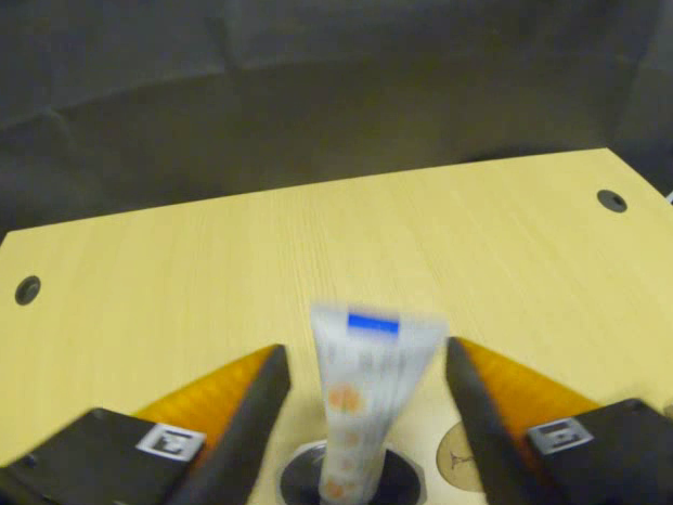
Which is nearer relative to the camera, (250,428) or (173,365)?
(250,428)

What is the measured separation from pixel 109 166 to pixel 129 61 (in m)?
0.22

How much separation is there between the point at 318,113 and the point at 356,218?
191mm

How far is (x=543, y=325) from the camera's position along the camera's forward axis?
33.8 centimetres

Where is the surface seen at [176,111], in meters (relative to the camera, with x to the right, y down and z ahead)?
(-0.252, -0.233, 0.442)

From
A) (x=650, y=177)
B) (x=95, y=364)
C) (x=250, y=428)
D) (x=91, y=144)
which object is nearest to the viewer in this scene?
(x=250, y=428)

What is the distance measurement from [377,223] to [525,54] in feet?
1.32

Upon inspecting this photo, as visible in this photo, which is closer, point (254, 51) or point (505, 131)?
point (254, 51)

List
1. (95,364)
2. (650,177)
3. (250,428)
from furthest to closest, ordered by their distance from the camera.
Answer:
1. (650,177)
2. (95,364)
3. (250,428)

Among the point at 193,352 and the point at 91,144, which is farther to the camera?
the point at 91,144

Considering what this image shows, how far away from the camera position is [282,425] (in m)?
0.29

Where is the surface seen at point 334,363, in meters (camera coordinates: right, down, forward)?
(-0.001, 0.050, 0.128)

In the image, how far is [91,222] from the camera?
1.599 ft

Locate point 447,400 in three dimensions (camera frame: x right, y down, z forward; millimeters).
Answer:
(102, 168, 296)

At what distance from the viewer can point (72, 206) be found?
556mm

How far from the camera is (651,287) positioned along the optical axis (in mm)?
337

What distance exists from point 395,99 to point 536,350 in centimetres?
44.0

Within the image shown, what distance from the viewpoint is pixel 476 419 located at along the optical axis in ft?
0.33

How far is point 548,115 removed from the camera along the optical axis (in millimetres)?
509

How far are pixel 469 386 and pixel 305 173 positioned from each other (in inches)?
19.96

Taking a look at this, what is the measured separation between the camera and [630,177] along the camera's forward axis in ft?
1.66

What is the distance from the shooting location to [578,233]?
16.71 inches

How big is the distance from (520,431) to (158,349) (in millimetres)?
370
